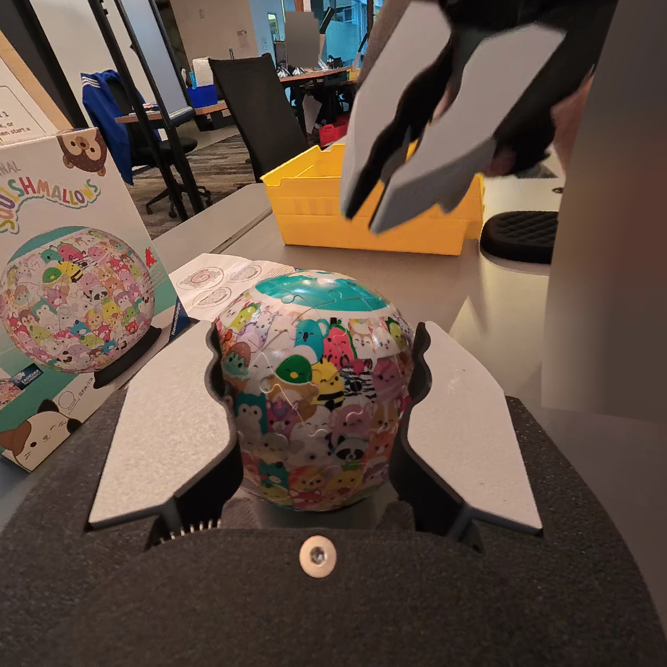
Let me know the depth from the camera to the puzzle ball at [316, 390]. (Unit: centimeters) Maybe 11.6 cm.
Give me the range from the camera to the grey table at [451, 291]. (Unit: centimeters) Somewhere near 36.2 cm.
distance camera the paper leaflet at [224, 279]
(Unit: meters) The camera is 0.429 m from the paper leaflet at [224, 279].
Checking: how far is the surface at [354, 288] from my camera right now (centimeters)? Around 14.4 cm.
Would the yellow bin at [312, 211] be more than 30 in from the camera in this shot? Nope.
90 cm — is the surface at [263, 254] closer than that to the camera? Yep.
